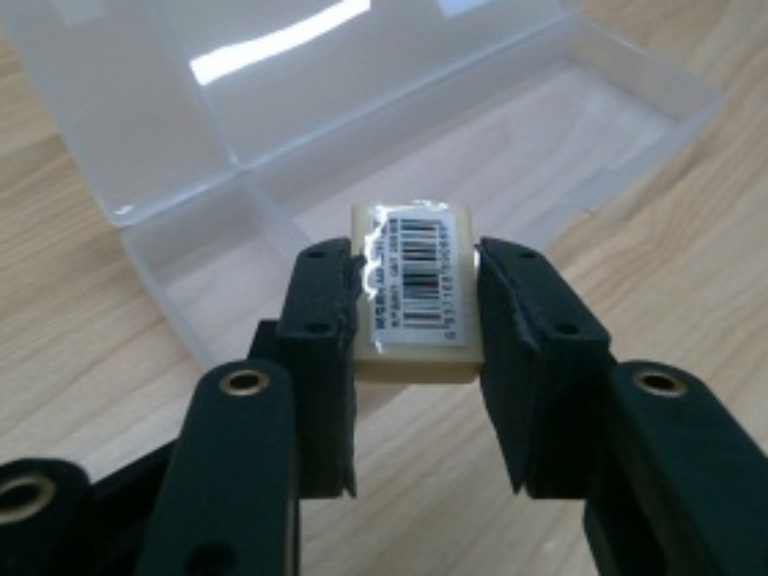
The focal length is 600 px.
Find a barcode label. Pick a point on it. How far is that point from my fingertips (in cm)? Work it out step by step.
Where the fingertips would meet: at (407, 295), depth ≈ 11.4 cm
Barcode label: at (415, 281), depth ≈ 10.4 cm
Ahead = object depth - fingertip depth = 10.4 - 11.4 = -1.0 cm
Right of the fingertips ≈ 0.1 cm
Down from the fingertips ≈ -0.3 cm
Straight-line distance = √(ahead² + right² + down²) = √((-1.0)² + 0.1² + (-0.3)²) = 1.0 cm
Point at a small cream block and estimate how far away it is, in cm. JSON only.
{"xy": [418, 336], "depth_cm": 9.6}
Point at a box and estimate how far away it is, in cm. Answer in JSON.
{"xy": [289, 72], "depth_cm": 19.8}
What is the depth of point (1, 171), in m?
0.213
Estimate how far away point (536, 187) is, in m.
0.218
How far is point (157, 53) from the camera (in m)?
0.176
